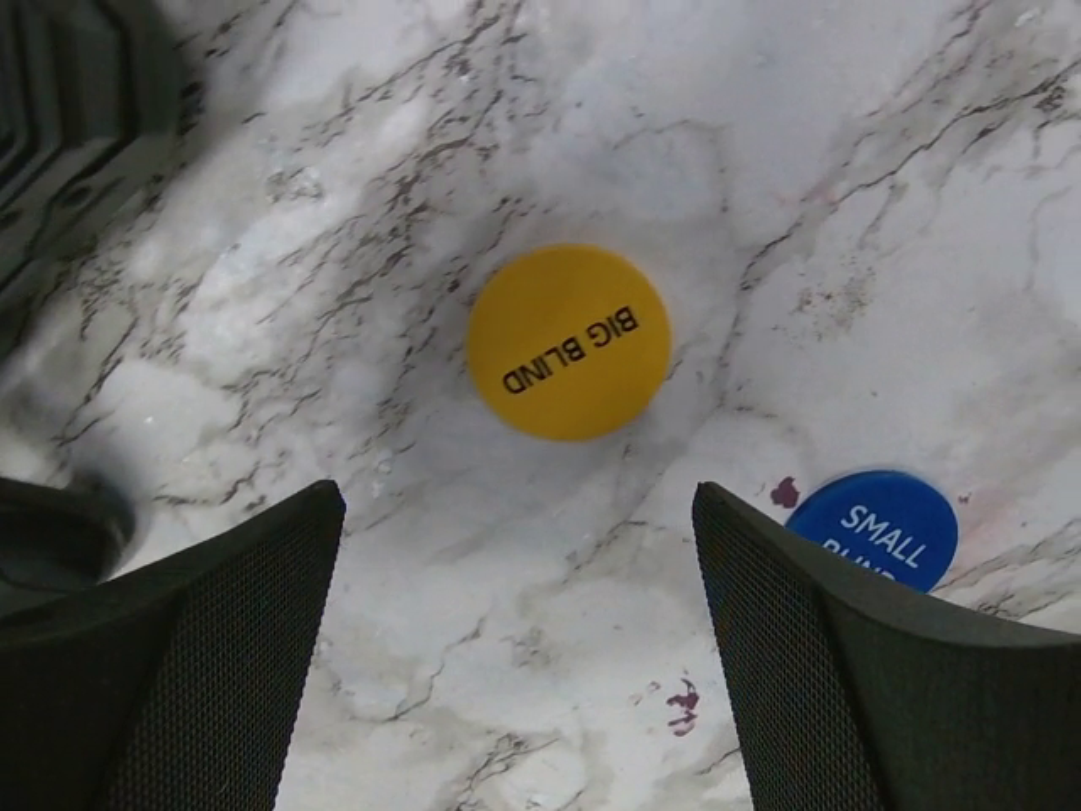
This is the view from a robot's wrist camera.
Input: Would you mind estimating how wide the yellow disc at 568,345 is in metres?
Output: 0.047
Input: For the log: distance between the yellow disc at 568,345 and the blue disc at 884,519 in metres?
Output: 0.099
